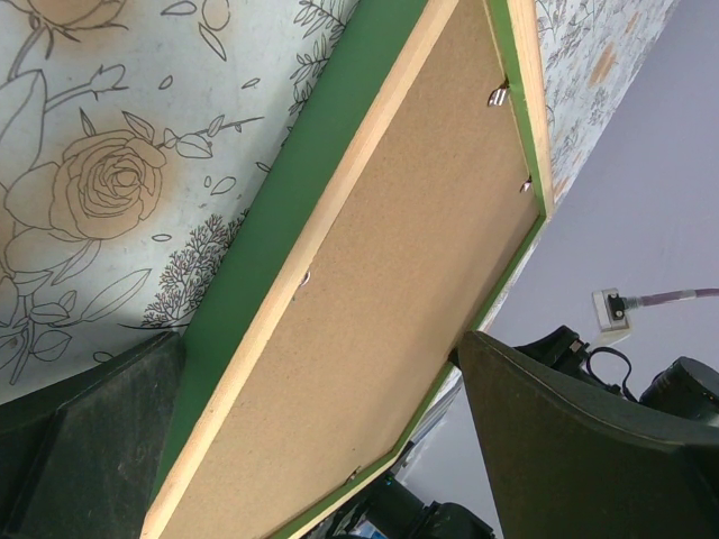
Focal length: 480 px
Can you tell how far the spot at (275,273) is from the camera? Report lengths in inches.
5.4 in.
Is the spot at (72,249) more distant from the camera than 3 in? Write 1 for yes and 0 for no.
1
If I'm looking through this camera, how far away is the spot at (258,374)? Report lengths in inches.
7.2 in.
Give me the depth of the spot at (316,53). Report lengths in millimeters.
134 mm.
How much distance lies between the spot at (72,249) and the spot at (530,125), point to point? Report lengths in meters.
0.252 m.
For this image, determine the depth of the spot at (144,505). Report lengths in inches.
4.4 in.
